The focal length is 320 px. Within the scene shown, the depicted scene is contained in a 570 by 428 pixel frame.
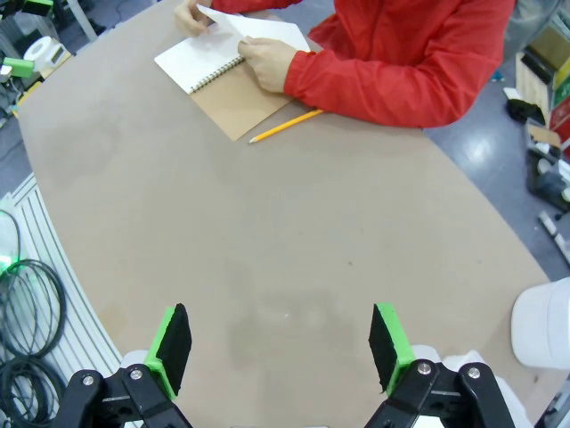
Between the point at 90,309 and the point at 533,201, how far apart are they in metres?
1.982

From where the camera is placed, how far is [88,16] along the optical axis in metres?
1.921

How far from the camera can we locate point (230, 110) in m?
0.524

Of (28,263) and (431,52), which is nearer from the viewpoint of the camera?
(431,52)

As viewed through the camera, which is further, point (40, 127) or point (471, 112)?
point (471, 112)

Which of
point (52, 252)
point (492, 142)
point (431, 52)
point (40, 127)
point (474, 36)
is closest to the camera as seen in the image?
point (474, 36)

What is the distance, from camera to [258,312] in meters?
0.425

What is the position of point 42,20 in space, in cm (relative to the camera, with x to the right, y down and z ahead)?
(-173.6, -143.5, 149.2)

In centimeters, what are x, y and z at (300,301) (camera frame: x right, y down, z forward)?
(2.0, 10.8, 42.9)

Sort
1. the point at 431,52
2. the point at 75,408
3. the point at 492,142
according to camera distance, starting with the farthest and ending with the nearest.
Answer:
the point at 492,142 → the point at 431,52 → the point at 75,408

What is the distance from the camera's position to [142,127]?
1.702ft

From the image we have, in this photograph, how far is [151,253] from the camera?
17.77 inches

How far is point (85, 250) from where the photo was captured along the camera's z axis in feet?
1.486

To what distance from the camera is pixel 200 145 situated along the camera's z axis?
50.4 cm

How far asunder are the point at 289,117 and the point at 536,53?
248.1 cm

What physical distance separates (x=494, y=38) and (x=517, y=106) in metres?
1.623

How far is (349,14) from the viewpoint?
547mm

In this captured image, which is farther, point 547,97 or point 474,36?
point 547,97

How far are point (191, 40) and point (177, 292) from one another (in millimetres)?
496

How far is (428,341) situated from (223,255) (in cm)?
31.8

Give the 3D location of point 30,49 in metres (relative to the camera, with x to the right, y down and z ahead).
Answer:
(-1.508, -1.016, 1.278)

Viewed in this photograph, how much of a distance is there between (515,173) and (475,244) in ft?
4.742

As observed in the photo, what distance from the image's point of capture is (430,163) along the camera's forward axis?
0.491 meters
